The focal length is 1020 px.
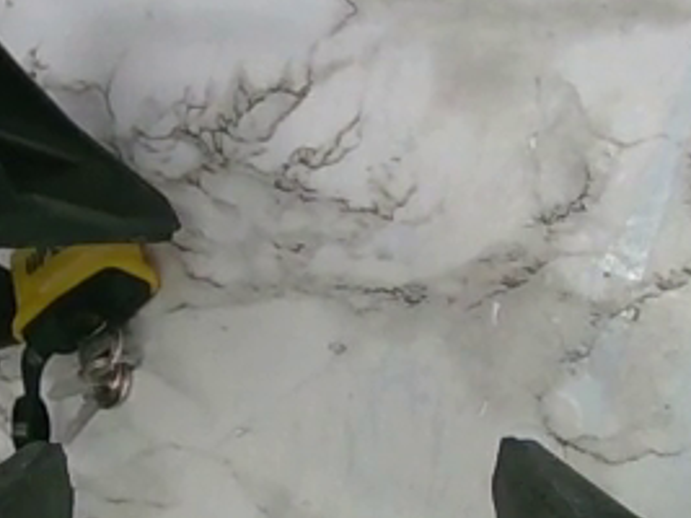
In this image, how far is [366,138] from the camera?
307 millimetres

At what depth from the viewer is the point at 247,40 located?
0.344 metres

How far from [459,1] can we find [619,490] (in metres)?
0.145

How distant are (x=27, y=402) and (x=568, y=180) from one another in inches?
7.85

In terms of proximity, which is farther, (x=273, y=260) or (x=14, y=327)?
(x=14, y=327)

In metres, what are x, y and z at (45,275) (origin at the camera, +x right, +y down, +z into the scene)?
(-0.097, 0.006, 0.325)

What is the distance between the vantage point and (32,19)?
0.417 metres

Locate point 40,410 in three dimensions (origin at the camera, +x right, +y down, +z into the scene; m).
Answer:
(-0.107, 0.053, 0.350)

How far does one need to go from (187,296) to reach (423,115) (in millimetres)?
99

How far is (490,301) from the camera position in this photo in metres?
0.272

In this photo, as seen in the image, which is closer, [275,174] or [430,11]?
[430,11]

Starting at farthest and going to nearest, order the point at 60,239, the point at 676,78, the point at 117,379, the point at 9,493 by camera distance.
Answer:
the point at 117,379, the point at 60,239, the point at 676,78, the point at 9,493

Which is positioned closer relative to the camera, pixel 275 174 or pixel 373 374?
pixel 373 374

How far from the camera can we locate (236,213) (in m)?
0.331

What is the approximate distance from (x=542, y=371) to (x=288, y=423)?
0.082m

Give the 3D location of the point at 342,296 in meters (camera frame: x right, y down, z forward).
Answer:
(-0.001, 0.011, 0.300)

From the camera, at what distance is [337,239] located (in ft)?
1.000

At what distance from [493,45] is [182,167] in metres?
0.118

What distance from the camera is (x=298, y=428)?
0.298 meters

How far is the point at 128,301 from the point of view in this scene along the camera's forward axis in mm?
338

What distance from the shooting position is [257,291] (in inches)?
12.55

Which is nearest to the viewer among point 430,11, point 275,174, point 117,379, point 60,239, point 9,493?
point 9,493

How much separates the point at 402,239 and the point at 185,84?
0.111 m
